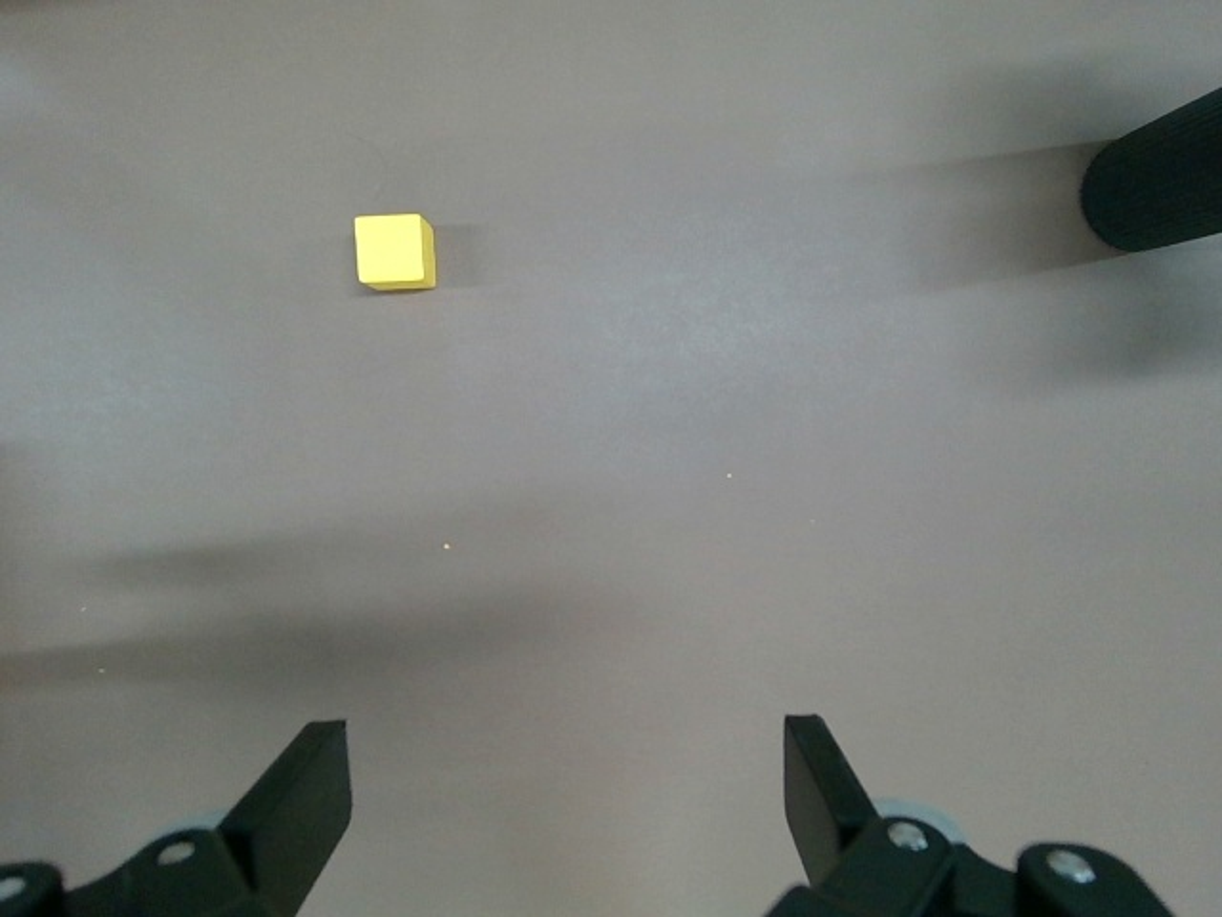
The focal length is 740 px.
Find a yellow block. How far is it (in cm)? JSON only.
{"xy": [396, 258], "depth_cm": 55.0}
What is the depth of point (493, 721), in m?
0.637
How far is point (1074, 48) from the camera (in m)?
0.596
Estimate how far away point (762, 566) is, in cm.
63.0
